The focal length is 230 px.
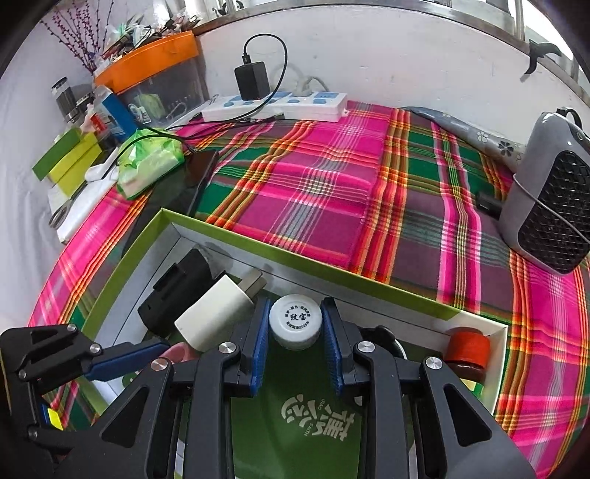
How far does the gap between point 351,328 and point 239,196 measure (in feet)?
0.531

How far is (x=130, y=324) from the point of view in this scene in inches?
5.28

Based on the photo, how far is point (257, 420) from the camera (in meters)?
0.098

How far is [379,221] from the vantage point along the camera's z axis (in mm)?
172

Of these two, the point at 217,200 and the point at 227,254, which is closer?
the point at 227,254

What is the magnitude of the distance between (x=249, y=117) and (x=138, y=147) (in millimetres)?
183

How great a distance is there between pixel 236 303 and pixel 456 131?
1.181 feet

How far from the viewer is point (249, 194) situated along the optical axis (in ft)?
0.683

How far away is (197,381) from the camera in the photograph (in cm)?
5.9

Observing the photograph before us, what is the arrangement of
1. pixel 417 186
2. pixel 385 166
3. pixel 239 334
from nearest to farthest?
pixel 239 334, pixel 417 186, pixel 385 166

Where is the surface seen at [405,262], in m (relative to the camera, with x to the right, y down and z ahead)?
(0.080, 0.011, 0.149)

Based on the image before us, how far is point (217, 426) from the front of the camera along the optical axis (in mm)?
44

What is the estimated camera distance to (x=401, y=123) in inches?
10.80

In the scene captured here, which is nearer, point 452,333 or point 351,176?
point 452,333

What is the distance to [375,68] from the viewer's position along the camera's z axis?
11.08 inches

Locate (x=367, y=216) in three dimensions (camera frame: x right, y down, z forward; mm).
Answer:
(59, -25, 176)

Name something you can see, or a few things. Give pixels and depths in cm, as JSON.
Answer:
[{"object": "white bottle cap", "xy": [295, 322], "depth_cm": 10.8}, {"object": "red roller", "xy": [468, 350], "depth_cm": 8.2}]
